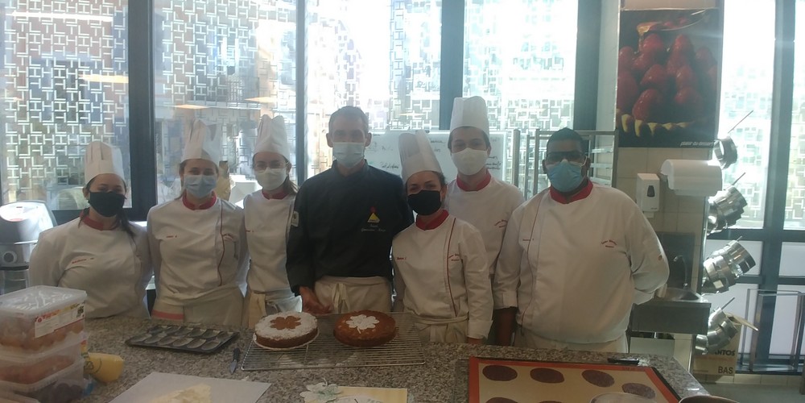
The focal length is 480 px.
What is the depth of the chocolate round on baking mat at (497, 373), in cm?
126.3
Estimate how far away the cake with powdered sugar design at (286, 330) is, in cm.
146.9
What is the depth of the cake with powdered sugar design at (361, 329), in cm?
146.9
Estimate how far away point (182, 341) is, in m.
1.49
